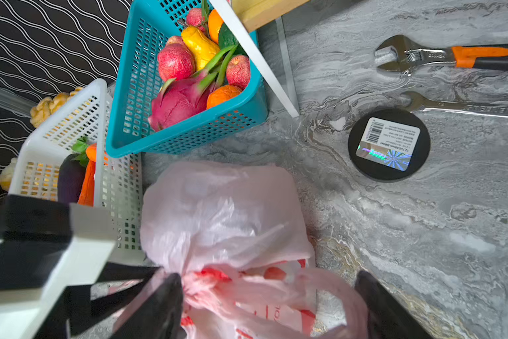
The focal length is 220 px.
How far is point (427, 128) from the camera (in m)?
0.26
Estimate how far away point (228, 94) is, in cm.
31.9
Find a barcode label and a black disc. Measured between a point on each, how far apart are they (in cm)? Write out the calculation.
Barcode label: pixel (377, 126), depth ≈ 25.9 cm
Black disc: pixel (383, 155), depth ≈ 24.7 cm
Offset across the image ≈ 3.2 cm
Depth offset = 25.9 - 24.7 = 1.2 cm
Straight-line distance = sqrt(offset across the image^2 + depth offset^2) = sqrt(3.2^2 + 1.2^2) = 3.4 cm
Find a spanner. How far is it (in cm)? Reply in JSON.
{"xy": [478, 109], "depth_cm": 23.9}
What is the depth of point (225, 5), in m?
0.18
